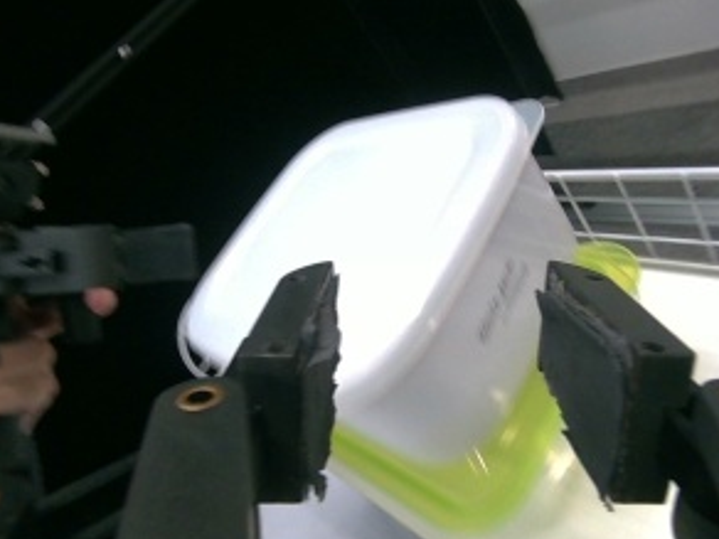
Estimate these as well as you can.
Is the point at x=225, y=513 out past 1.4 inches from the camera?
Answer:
Yes
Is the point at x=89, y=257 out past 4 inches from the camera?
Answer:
Yes
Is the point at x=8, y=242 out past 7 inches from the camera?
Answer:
Yes
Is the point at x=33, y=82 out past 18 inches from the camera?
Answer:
Yes
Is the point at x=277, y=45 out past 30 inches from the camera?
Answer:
Yes
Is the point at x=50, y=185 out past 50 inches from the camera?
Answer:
No
